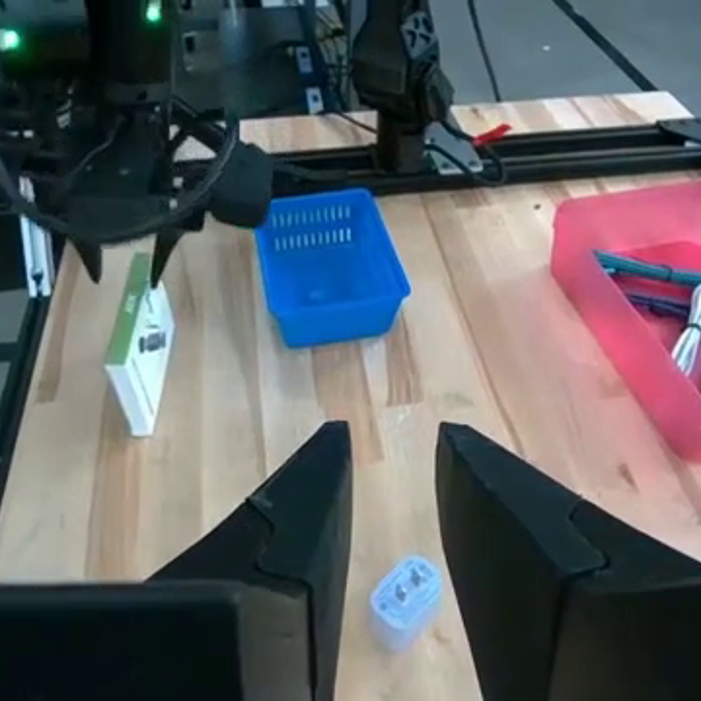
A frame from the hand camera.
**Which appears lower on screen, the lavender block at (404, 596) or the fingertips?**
the lavender block at (404, 596)

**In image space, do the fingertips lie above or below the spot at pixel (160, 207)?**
below

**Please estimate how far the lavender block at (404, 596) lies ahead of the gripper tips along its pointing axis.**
0.190 m

